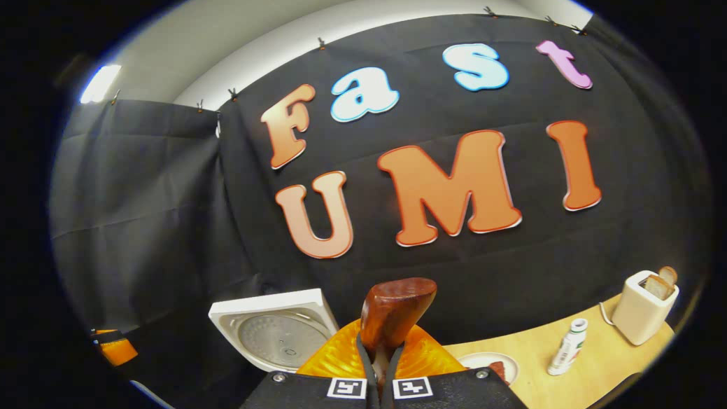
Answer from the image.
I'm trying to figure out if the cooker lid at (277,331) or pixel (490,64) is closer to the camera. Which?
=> the cooker lid at (277,331)
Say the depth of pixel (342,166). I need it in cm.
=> roughly 70.3 cm
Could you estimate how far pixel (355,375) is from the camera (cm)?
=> roughly 6.7 cm
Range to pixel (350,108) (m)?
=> roughly 0.687 m
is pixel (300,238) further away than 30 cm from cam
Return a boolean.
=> true
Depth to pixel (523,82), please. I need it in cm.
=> roughly 46.0 cm
